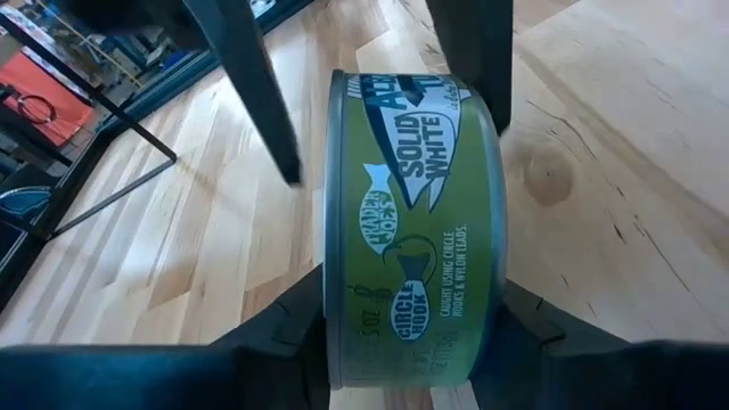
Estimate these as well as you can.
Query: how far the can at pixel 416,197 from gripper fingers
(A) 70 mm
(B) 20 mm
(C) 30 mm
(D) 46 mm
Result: D
